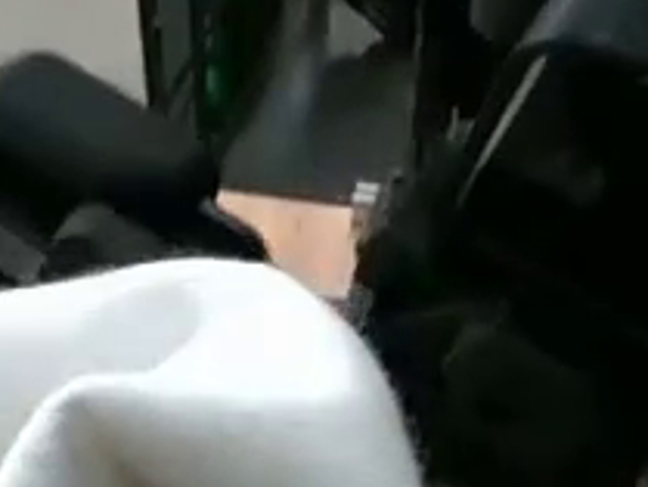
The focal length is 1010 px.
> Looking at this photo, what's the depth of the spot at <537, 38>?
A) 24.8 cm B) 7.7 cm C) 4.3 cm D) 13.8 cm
D
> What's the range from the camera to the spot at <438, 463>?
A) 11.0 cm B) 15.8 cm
B
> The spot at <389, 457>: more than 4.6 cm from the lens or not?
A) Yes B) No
A
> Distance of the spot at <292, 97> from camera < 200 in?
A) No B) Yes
B
